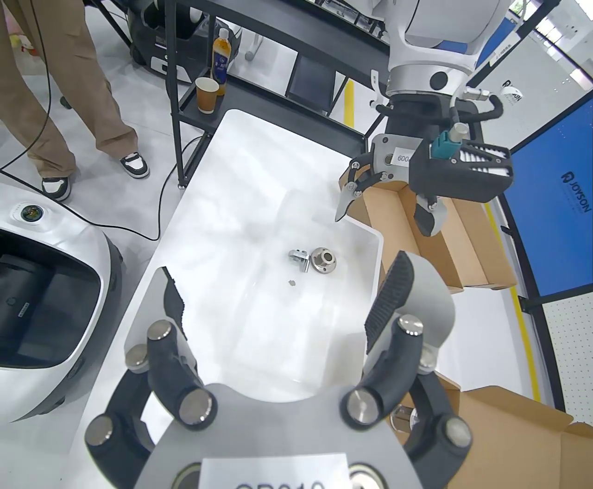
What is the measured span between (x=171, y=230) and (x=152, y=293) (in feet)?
1.011

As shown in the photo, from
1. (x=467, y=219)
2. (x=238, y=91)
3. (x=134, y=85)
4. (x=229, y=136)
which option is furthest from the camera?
(x=134, y=85)

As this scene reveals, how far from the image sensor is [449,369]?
3.774 ft

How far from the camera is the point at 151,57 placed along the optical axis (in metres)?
1.016

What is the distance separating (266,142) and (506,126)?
9.701 ft

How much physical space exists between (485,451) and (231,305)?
18.13 inches

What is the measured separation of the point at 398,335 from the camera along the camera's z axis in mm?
72

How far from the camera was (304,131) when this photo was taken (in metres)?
0.860

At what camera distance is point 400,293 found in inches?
3.28

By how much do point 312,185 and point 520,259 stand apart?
2246 millimetres

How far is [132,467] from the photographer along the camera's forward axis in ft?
0.172

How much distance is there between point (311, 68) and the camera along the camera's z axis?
4.635 ft

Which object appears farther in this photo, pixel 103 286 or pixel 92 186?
pixel 92 186

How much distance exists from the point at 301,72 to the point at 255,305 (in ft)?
5.041

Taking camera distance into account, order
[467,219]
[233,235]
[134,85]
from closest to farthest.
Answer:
[233,235]
[467,219]
[134,85]

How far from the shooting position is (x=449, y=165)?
0.506 feet

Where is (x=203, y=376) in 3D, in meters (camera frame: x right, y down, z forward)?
(-0.123, 0.190, 0.305)

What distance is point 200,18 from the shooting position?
3.338 feet

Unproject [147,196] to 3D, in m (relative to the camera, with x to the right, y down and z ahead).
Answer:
(-0.647, -0.197, 0.972)

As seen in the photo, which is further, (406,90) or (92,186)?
(92,186)

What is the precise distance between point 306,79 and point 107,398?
1.642 meters

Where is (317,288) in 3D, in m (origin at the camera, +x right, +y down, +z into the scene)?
(0.048, 0.091, 0.416)

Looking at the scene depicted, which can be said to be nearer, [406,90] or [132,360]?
[132,360]
